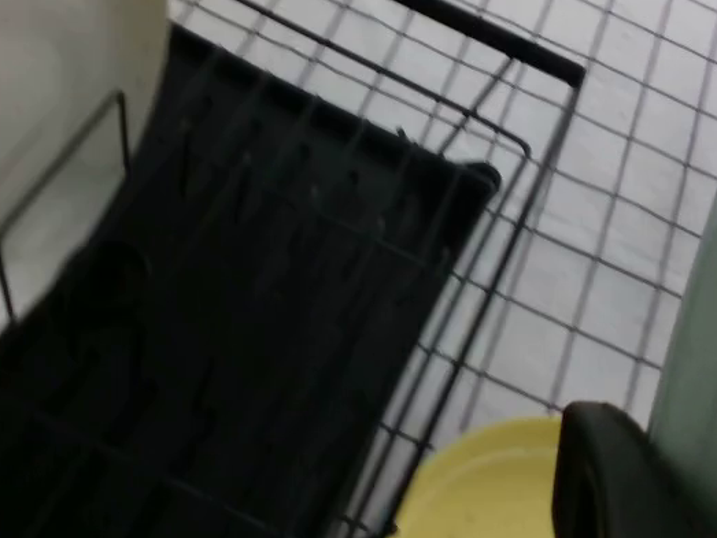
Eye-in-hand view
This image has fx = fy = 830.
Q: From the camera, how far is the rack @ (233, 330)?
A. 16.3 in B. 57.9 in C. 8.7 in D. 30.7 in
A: A
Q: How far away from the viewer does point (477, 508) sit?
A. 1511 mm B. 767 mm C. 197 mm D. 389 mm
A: D
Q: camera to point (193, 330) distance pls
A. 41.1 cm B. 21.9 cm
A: A
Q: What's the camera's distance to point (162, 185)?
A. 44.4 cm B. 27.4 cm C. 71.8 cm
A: A
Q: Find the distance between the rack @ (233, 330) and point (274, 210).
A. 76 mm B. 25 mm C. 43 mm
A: A
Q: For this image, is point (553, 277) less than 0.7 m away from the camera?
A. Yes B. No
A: A
